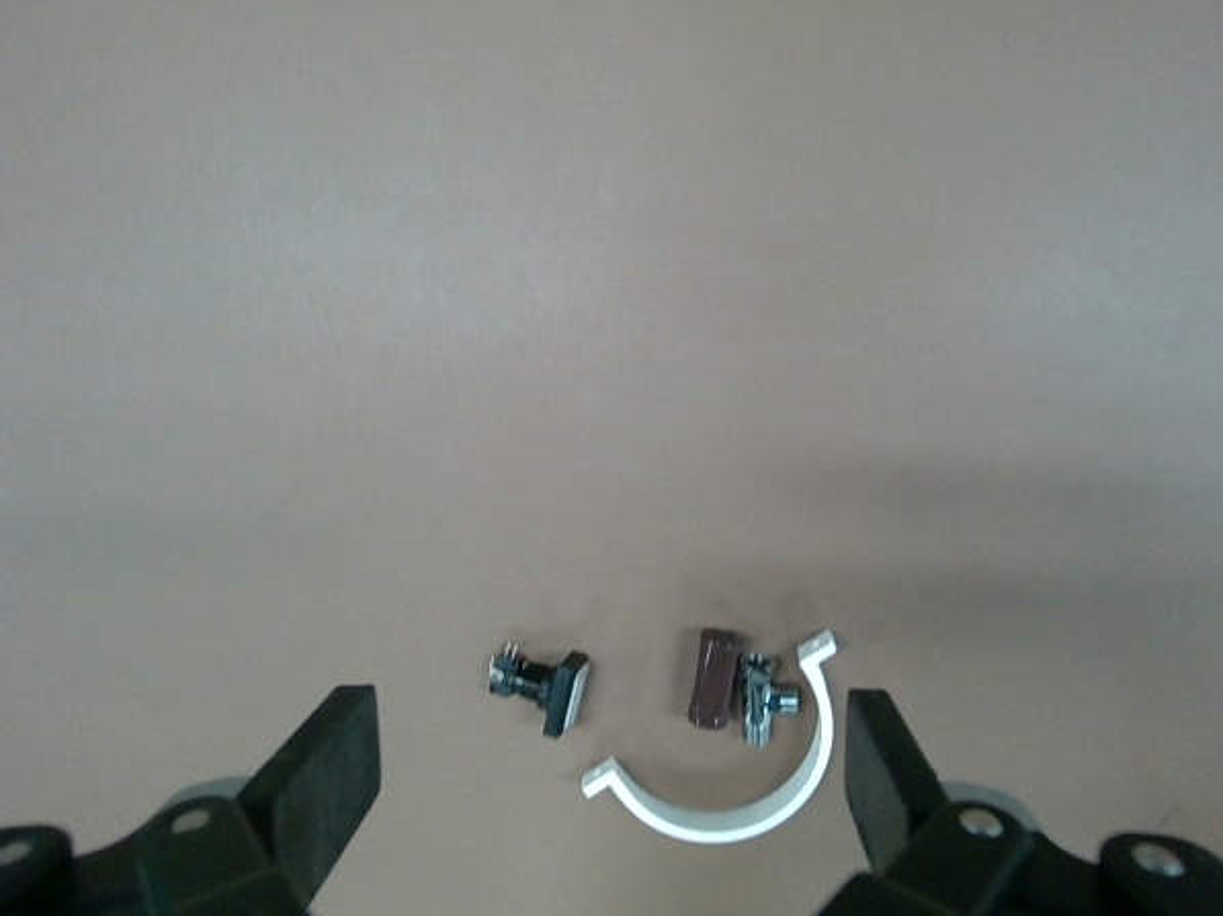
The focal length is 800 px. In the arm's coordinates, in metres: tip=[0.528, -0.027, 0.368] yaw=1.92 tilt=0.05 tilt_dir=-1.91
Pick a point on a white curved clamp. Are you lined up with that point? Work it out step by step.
White curved clamp: pixel (746, 804)
Going straight down, the gripper lands at: (669, 493)
Gap right in the image ≈ 0.050 m
Gap up in the image ≈ -0.222 m
Image right, in the arm's axes = (cos(yaw), sin(yaw)) = (cos(1.92), sin(1.92)) = (-0.342, 0.940)
Image up, in the arm's axes = (-sin(yaw), cos(yaw)) = (-0.940, -0.342)
Move = gap right × image right + gap up × image up = 0.050 × (-0.342, 0.940) + (-0.222) × (-0.940, -0.342) = (0.192, 0.123) m
New position = tip + move = (0.528, -0.027) + (0.192, 0.123) = (0.720, 0.096) m
Length of the move = √(0.192² + 0.123²) = 0.228 m
Lined up (within 0.02 m)? 0.228 ≥ 0.02, so no
